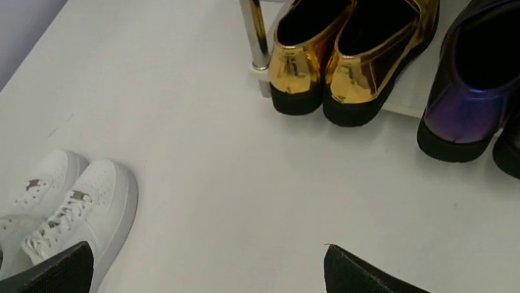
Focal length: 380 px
Would 'it's to the left of the gold loafers seen at column 351, row 39' be a correct hint for locating the purple loafer seen at column 477, row 97 in this photo?
no
If the gold loafers seen at column 351, row 39 and the silver shelf leg seen at column 250, row 19 were swept leftward together in the camera's view, which of the silver shelf leg seen at column 250, row 19 or the gold loafers seen at column 351, row 39 would be at the back, liable to be bumped from behind?
the gold loafers
Along the camera's left-right direction, which way would the sneakers seen at column 56, row 216 have to move to get closer to the silver shelf leg seen at column 250, row 19: left or right?
right
Panning which way, right or left, would be a mistake if you want the sneakers seen at column 56, row 216 centred in the shot?
right
First claim: the sneakers seen at column 56, row 216 is nearer the camera than the purple loafer seen at column 477, row 97. Second claim: the purple loafer seen at column 477, row 97 is nearer the camera than the sneakers seen at column 56, row 216. Which is false, the first claim or the second claim?
the first claim
